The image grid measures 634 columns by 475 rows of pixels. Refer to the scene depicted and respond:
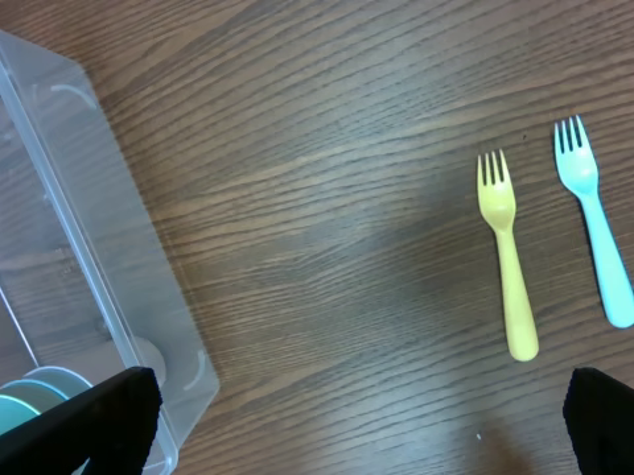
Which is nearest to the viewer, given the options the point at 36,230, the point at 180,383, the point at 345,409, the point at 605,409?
the point at 605,409

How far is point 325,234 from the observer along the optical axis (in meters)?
0.337

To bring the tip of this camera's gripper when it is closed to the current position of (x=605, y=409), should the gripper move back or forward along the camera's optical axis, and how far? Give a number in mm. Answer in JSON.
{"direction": "back", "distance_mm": 19}

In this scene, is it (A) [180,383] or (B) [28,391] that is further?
(A) [180,383]

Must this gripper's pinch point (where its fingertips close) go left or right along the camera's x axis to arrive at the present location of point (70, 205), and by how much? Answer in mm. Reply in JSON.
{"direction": "left", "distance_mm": 155}

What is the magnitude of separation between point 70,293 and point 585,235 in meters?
0.424

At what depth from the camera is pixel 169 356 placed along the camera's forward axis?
31.9 cm

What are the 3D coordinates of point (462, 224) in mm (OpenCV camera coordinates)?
(110, -9, 313)

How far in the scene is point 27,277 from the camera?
398 millimetres

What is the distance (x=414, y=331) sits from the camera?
0.334m

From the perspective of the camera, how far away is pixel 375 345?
34.2 centimetres

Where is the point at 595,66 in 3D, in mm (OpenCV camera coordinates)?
(193, -119, 278)

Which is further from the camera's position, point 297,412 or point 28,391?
point 297,412

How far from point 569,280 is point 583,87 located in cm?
13.9

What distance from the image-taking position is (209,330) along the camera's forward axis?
0.371 meters

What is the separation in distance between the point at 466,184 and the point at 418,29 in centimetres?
11.6

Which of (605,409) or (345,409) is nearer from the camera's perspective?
(605,409)

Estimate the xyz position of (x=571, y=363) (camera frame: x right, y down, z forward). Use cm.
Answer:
(19.6, 9.7, 31.2)

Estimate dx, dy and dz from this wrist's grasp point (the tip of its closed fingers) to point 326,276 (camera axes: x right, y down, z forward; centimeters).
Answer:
(0.0, -0.4, 24.7)

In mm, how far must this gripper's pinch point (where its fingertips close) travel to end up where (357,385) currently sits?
273

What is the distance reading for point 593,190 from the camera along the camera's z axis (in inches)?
11.12

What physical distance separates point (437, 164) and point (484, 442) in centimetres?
22.8

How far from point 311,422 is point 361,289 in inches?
4.96

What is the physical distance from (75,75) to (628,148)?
1.344 ft

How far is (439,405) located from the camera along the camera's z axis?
33.9 centimetres

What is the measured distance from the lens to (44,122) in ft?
0.909

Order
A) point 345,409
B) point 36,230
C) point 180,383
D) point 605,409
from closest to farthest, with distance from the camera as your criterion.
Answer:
point 605,409 → point 180,383 → point 345,409 → point 36,230
